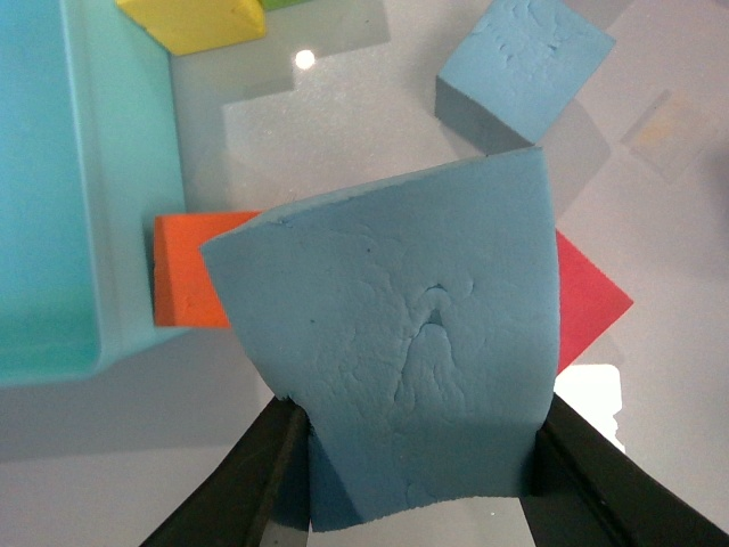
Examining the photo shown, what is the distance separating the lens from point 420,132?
0.920 feet

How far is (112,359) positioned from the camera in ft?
0.649

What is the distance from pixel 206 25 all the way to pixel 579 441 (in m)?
0.292

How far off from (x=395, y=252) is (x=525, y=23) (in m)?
0.195

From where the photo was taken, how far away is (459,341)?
0.263ft

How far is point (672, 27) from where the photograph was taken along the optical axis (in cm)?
26.3

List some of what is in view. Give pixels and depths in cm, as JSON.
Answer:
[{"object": "held blue block", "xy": [392, 354], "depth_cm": 8.2}]

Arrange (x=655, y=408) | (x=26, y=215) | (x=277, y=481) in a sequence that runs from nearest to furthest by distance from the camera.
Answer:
(x=277, y=481)
(x=655, y=408)
(x=26, y=215)

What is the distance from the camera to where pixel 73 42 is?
0.199m

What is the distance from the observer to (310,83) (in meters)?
0.289

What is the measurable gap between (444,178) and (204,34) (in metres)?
0.264

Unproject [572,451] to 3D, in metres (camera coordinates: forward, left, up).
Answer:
(0.071, -0.033, -0.027)

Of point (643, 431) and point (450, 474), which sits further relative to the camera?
point (643, 431)

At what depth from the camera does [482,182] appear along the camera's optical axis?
0.075m

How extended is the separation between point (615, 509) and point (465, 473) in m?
0.028

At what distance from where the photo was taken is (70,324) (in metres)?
0.307

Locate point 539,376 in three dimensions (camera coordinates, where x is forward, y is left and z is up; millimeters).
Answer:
(80, -31, -17)

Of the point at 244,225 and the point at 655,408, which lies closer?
the point at 244,225
